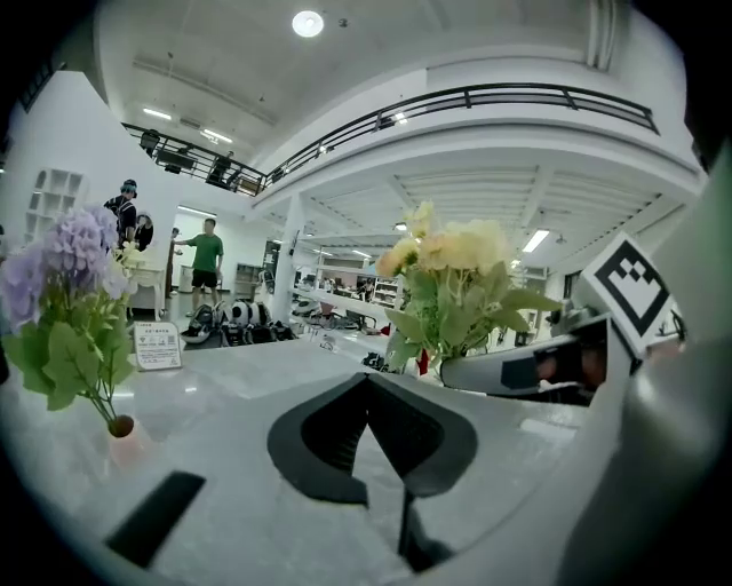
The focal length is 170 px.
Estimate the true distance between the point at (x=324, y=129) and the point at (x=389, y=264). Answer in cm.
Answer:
approximately 552.7 centimetres
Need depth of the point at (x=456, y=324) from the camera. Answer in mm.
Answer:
approximately 147 millimetres
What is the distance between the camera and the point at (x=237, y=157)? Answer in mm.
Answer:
approximately 5268 millimetres
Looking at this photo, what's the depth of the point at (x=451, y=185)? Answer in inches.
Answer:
approximately 86.0 inches
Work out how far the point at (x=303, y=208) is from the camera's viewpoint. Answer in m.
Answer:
approximately 2.796 metres
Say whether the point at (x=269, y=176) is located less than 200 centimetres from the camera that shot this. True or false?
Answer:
false
